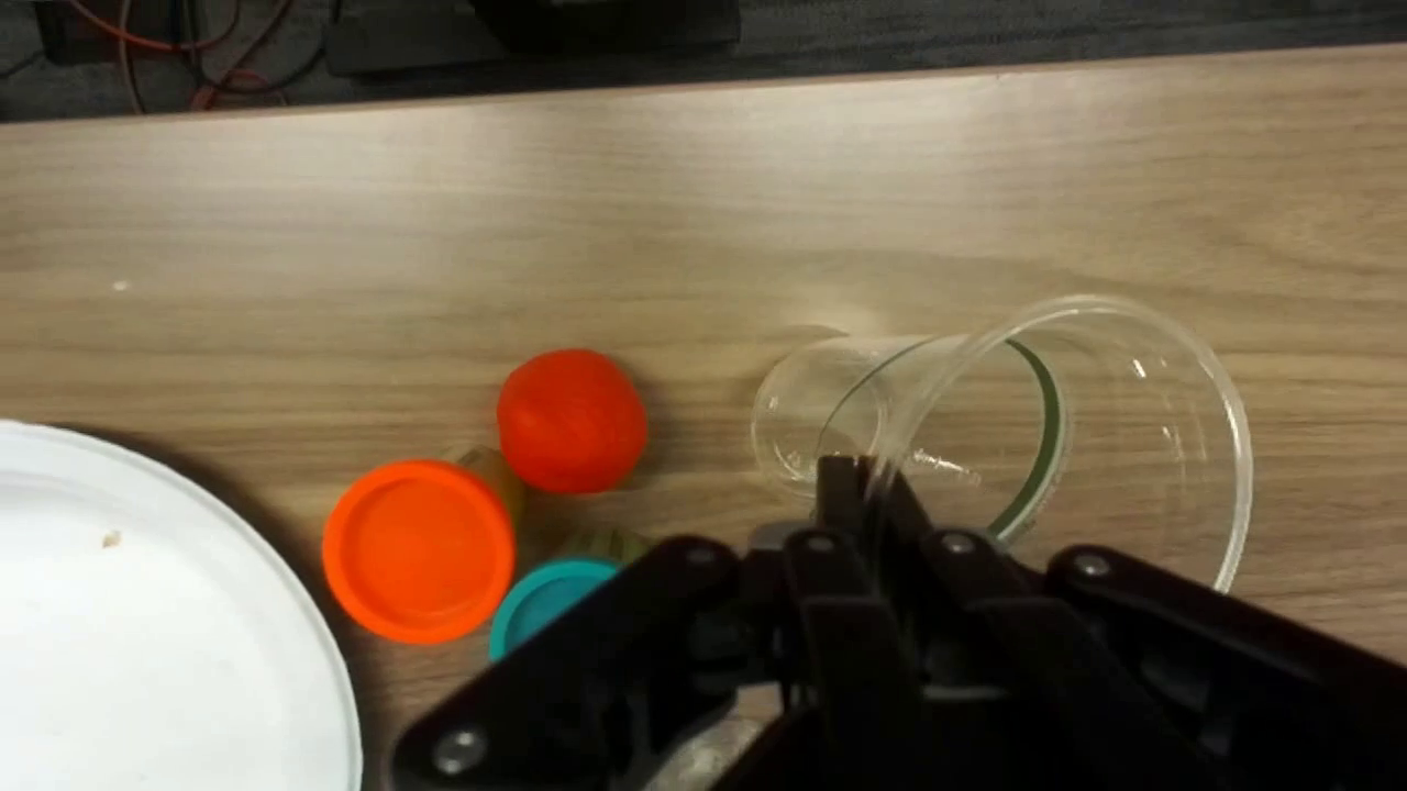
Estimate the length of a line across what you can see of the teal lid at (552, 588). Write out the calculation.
Physical size ≈ 3.6 cm
Edges: (491, 634), (592, 559)
Size in the image = √((592 − 491)² + (634 − 559)²) = 126 px
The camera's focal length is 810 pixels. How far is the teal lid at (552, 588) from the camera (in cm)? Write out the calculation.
Depth = focal length × physical size / size in the image = 810 × 3.6 / 126 = 23.1 cm
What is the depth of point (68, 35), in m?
1.245
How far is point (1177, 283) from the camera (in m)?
0.267
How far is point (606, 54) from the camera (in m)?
1.233
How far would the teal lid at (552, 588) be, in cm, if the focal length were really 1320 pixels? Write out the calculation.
Depth = focal length × physical size / size in the image = 1320 × 3.6 / 126 = 37.7 cm
